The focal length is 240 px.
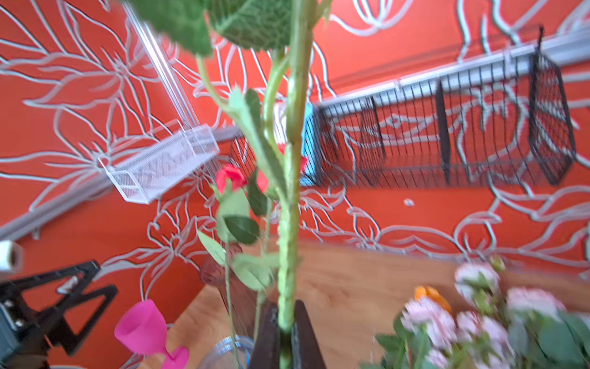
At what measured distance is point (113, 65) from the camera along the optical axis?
62.7 cm

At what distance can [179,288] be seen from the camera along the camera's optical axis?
2.552 ft

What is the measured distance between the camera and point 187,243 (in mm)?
802

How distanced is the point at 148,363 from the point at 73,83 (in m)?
0.69

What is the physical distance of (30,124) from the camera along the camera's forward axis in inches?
19.66

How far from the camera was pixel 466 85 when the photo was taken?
0.39 metres

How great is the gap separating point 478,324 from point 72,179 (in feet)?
2.87

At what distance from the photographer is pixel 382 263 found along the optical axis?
2.058ft

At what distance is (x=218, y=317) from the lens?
2.181 feet

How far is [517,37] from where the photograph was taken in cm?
34.5

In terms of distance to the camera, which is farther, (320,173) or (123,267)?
(123,267)

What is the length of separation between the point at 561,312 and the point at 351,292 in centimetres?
34.1

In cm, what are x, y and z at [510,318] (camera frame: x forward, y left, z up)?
(40.5, -34.5, -20.0)

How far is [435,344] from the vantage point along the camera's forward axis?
39.8cm

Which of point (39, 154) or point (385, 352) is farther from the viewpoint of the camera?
point (39, 154)

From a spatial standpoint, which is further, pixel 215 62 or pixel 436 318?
pixel 215 62

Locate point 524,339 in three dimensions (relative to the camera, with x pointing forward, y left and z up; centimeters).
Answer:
(37.6, -33.9, -21.4)

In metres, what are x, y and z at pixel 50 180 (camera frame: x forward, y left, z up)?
(0.527, 0.563, 0.010)

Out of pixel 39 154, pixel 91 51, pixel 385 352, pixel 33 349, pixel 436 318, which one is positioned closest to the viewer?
pixel 33 349

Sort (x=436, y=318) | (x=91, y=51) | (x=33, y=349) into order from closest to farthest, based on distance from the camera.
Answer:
(x=33, y=349), (x=436, y=318), (x=91, y=51)

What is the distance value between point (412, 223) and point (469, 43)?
370 millimetres

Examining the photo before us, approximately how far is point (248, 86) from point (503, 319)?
67.2 centimetres

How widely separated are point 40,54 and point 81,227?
1.266 feet
